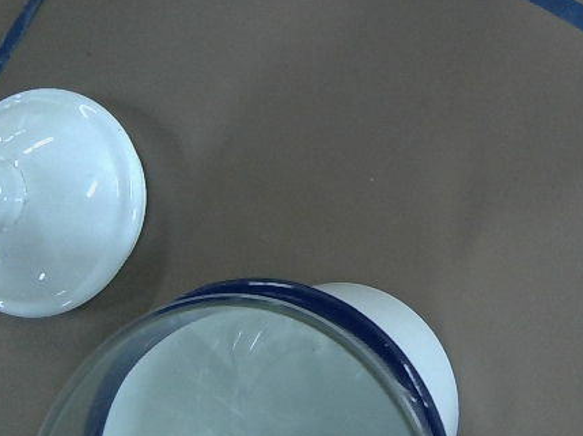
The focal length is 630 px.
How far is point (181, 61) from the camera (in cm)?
30.3
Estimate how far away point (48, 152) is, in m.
0.28
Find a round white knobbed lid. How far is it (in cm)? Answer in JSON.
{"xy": [44, 179], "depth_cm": 28.1}
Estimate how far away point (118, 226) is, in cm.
28.3
